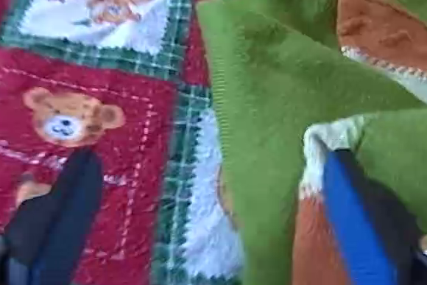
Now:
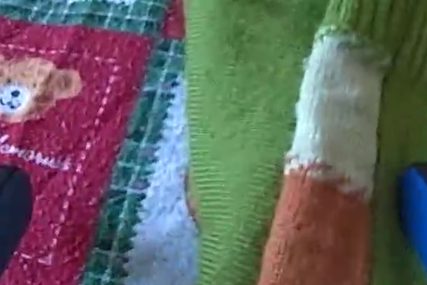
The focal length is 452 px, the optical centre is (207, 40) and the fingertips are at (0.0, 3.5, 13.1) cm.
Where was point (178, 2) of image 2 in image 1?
[194, 56]
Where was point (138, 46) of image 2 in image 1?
[166, 89]
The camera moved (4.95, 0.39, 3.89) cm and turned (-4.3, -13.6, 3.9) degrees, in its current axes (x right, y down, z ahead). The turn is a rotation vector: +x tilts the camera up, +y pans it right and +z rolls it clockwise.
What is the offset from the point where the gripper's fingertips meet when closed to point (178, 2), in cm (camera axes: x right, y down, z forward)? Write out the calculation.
Same point in image 1: (194, 56)
Lens distortion: small
With the camera's turn undone = (194, 56) rotated by (4.3, 13.6, -3.9) degrees = (303, 19)
Parallax in x = 303 − 178 = 125 px
Pixels from centre = 303 − 207 = 96 px
Depth = (focal length × move right − pixels from centre × move ahead) ÷ parallax = (452 × 4.95 − 96 × 3.89) ÷ 125 = (2237.4 − 373.44) ÷ 125 = 1863.96 ÷ 125 = 14.9 cm
Right of the camera = (x − centre x) × depth ÷ focal length = (178 − 207) × 14.9 ÷ 452 = -1.0 cm
Down from the camera = (y − centre y) × depth ÷ focal length = (2 − 40) × 14.9 ÷ 452 = -1.3 cm
From the fingertips = (right, down, depth) − fingertips = (-1.0, -1.3, 14.9) − (0.0, 3.5, 13.1) = (-1.0, -4.8, 1.8) cm
Between the fingers? no
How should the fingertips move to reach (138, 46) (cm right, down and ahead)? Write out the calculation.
Same point in image 1: (166, 89)
Lens distortion: small
With the camera's turn undone = (166, 89) rotated by (4.3, 13.6, -3.9) degrees = (276, 54)
Parallax in x = 276 − 138 = 138 px
Pixels from centre = 276 − 207 = 69 px
Depth = (focal length × move right − pixels from centre × move ahead) ÷ parallax = (452 × 4.95 − 69 × 3.89) ÷ 138 = (2237.4 − 268.41) ÷ 138 = 1968.99 ÷ 138 = 14.3 cm
Right of the camera = (x − centre x) × depth ÷ focal length = (138 − 207) × 14.3 ÷ 452 = -2.2 cm
Down from the camera = (y − centre y) × depth ÷ focal length = (46 − 40) × 14.3 ÷ 452 = 0.2 cm
From the fingertips = (right, down, depth) − fingertips = (-2.2, 0.2, 14.3) − (0.0, 3.5, 13.1) = (-2.2, -3.3, 1.2) cm
Between the fingers? no
